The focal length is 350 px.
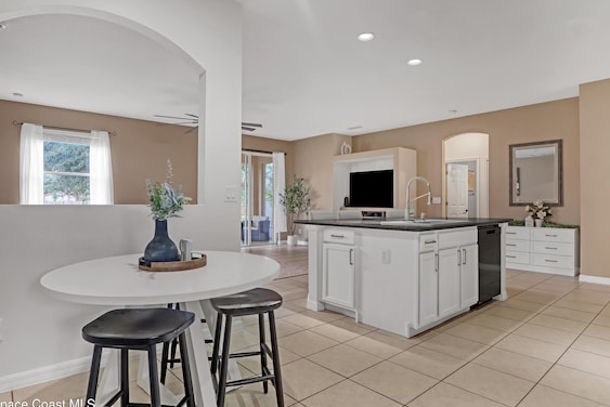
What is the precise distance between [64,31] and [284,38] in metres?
2.09

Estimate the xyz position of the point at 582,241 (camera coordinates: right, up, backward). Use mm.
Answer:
(3742, -514, -4916)

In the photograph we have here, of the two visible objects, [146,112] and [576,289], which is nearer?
[576,289]

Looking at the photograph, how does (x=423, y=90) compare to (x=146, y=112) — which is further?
(x=146, y=112)

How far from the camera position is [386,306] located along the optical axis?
299 centimetres

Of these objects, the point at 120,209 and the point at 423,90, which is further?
the point at 423,90

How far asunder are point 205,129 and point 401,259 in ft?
6.00

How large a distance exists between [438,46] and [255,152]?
220 inches

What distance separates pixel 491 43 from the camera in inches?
144

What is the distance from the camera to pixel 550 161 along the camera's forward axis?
5.77 meters

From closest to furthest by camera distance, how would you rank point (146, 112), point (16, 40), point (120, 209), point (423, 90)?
point (120, 209) < point (16, 40) < point (423, 90) < point (146, 112)

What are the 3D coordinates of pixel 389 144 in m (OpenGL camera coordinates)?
(1.91, 1.35, -8.05)

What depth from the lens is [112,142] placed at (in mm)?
6552

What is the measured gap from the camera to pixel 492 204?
647cm

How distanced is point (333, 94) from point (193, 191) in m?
3.91

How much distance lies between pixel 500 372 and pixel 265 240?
704cm

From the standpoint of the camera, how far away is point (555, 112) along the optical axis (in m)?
5.71

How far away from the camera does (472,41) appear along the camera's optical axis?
3.60 meters

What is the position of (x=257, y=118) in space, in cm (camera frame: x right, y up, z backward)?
(-95, 168, -692)

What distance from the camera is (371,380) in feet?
7.16

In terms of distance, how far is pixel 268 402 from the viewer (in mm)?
1933

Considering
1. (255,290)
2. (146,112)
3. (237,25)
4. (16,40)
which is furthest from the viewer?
(146,112)

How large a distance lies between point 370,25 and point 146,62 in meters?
2.56
